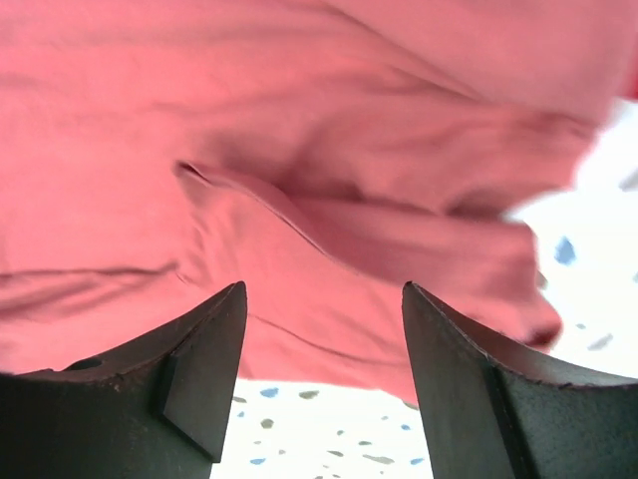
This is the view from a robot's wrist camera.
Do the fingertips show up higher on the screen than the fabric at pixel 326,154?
No.
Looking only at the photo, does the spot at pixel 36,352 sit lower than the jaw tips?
Yes.
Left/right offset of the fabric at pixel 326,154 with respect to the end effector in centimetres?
0.1cm right.
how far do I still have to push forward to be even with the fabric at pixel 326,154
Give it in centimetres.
About 9.2cm.
